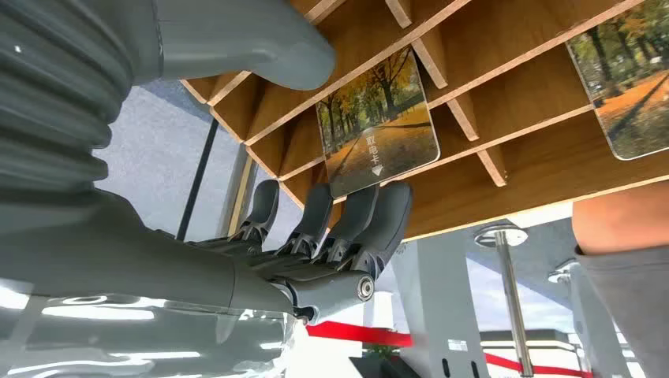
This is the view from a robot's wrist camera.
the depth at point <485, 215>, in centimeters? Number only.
15.0

